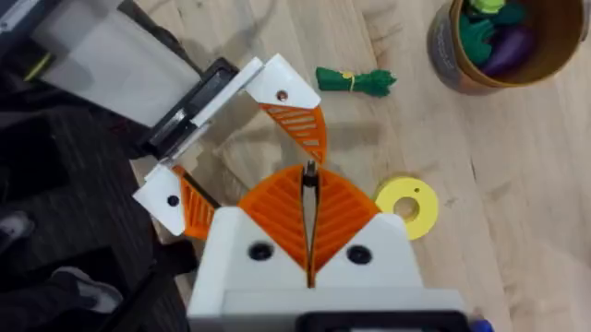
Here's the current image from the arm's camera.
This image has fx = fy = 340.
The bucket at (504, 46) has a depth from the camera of 17 in.
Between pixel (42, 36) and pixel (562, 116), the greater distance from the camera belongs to pixel (562, 116).
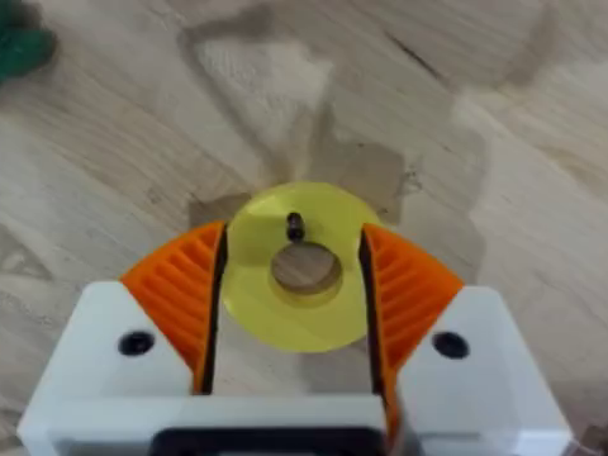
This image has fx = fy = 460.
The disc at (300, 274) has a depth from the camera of 10 in.
